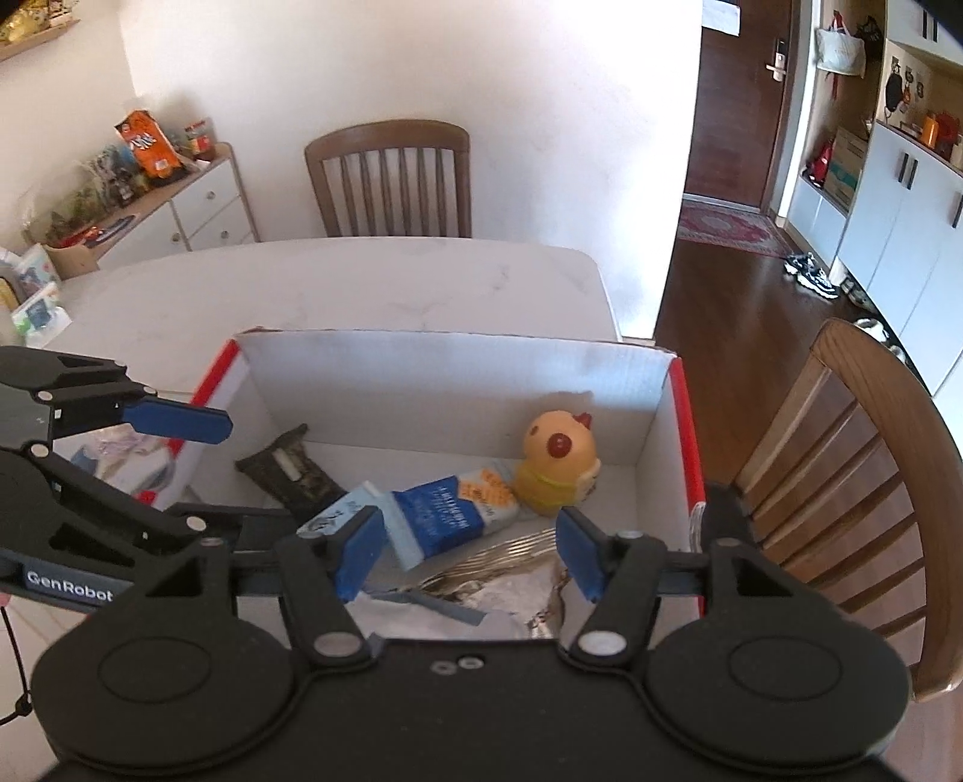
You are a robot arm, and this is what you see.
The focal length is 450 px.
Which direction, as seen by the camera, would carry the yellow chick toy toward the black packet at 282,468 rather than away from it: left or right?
left

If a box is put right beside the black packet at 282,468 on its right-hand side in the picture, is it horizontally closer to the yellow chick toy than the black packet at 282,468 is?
yes

